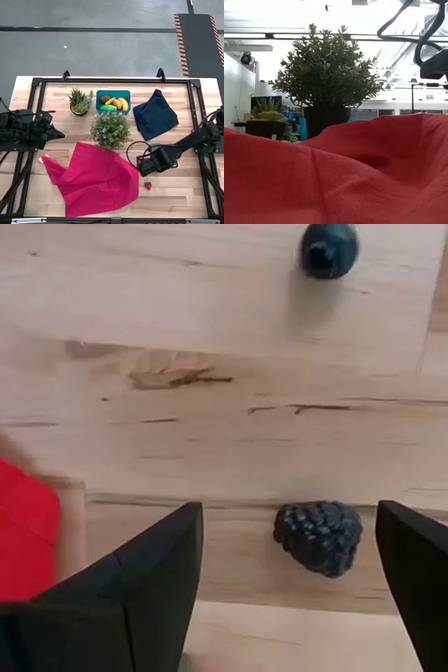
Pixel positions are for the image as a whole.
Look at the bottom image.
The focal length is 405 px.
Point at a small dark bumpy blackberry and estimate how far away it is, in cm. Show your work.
Location: (320, 536)
Endpoints: (275, 520), (357, 547)
Apparent span = sqrt((357 - 275)^2 + (547 - 520)^2) = 86 px
True span ≈ 2.6 cm
Distance = focal length * true span / apparent span = 405 * 2.6 / 86 = 12.2 cm
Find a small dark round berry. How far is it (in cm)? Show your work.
Location: (330, 249)
Endpoints: (300, 251), (358, 251)
Apparent span = 358 - 300 = 58 px
True span ≈ 1.5 cm
Distance = focal length * true span / apparent span = 405 * 1.5 / 58 = 10.5 cm
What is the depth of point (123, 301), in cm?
11.6
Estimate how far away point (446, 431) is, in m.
0.127
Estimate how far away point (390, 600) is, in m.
0.147
